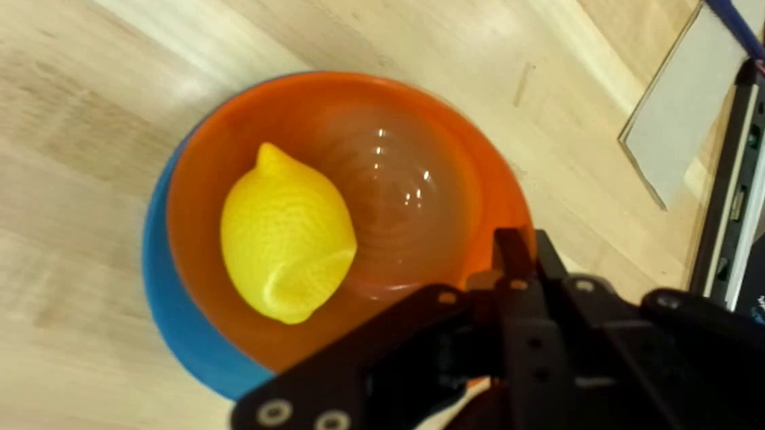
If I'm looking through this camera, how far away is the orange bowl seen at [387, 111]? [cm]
17 cm from the camera.
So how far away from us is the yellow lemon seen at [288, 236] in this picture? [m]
Close to 0.16 m.
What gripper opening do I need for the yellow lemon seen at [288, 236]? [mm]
47 mm or so.
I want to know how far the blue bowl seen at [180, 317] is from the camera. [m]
Roughly 0.16 m from the viewpoint.
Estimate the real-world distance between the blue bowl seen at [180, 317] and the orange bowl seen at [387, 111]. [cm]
About 10 cm, straight-line.
